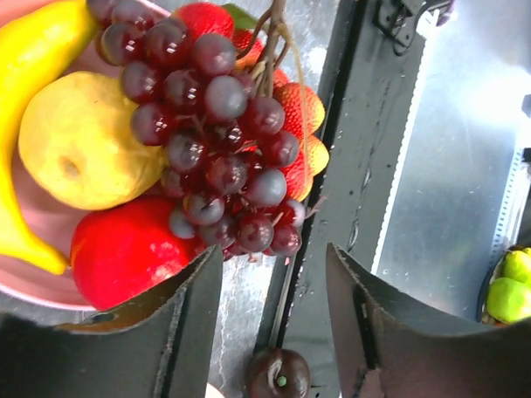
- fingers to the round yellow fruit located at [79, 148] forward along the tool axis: 5 centimeters
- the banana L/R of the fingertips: Left
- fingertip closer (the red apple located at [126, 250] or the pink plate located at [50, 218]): The red apple
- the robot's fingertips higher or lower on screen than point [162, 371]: Higher
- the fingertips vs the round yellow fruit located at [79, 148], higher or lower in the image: Lower
